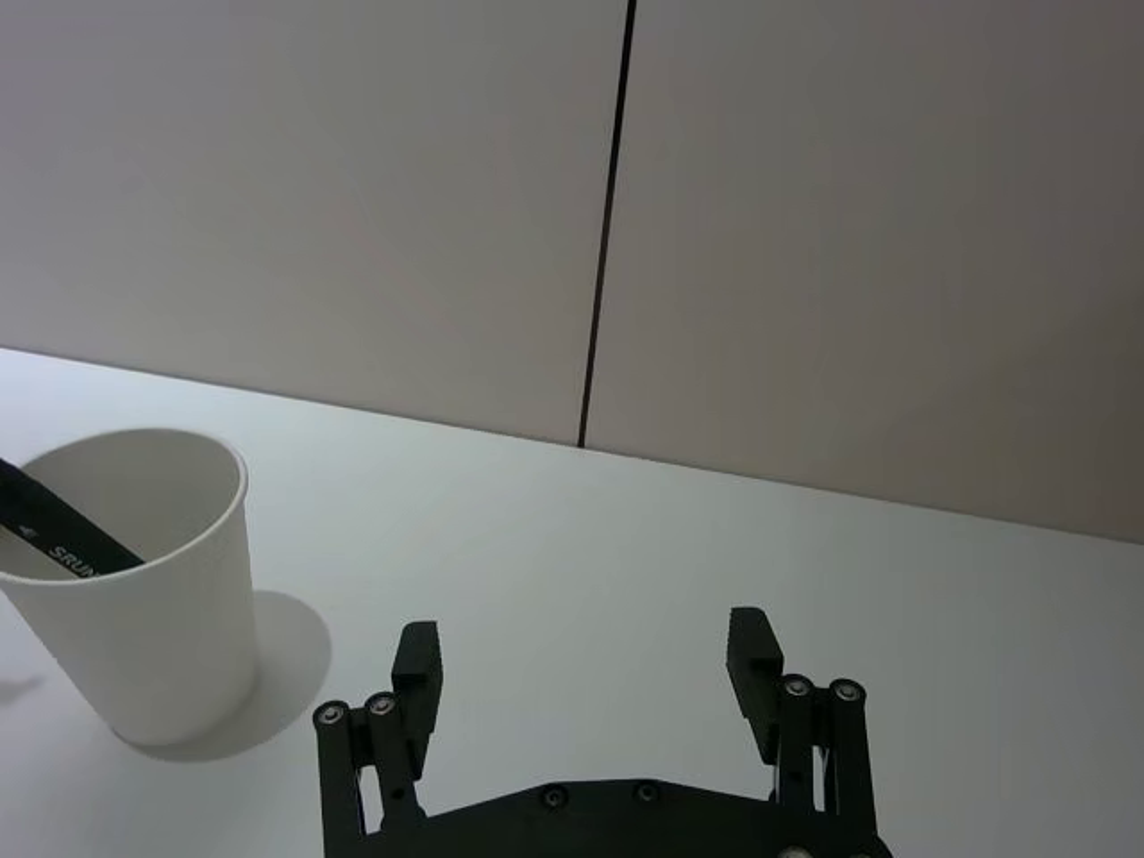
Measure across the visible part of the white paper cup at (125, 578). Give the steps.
Actual size ≈ 13.0 cm
Opposite edges: (118, 432), (135, 743)
Size in pixels = √((135 - 118)² + (743 - 432)²) = 311 px
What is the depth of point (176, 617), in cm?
25.2
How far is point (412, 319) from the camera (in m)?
0.463
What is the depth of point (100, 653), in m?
0.248
